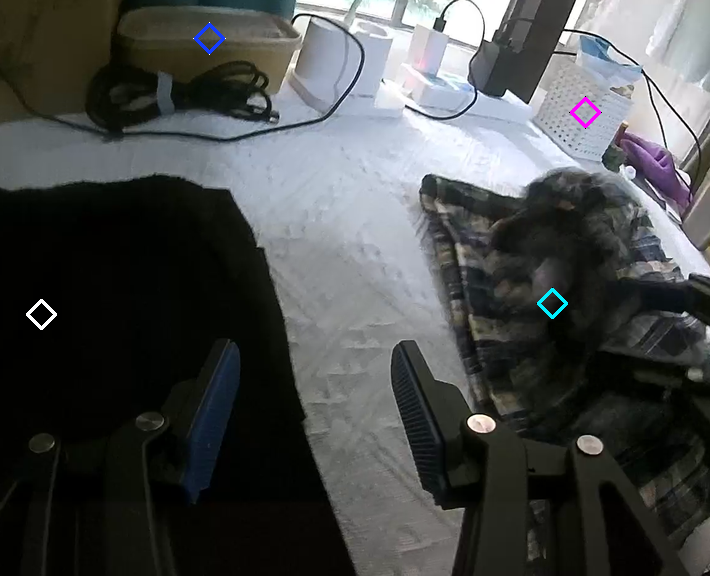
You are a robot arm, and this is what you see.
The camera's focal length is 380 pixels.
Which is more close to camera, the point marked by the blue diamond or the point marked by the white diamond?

the point marked by the white diamond

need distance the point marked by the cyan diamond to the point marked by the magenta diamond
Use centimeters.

38.2 centimetres

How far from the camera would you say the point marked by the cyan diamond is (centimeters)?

18.1 centimetres

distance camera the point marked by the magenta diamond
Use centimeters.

39.9 centimetres

